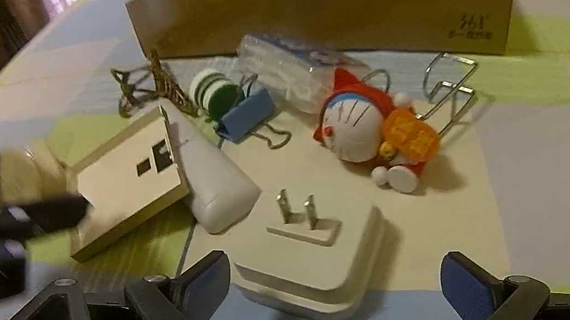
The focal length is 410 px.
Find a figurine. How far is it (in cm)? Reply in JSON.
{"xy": [365, 125], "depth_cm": 21.8}
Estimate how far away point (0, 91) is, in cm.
37.9
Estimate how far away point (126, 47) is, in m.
0.399
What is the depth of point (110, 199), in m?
0.234
